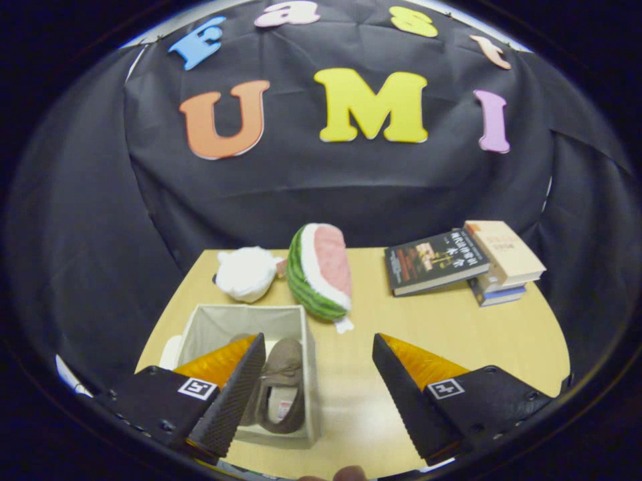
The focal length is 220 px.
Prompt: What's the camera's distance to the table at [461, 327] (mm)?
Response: 378 mm.

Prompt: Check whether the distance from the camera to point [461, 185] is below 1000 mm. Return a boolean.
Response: True

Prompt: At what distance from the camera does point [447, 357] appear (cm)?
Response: 31.9 cm.

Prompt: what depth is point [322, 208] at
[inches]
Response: 29.3 in.

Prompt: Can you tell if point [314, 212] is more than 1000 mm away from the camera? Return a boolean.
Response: False

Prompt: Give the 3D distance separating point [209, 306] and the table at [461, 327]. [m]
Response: 0.523 m.

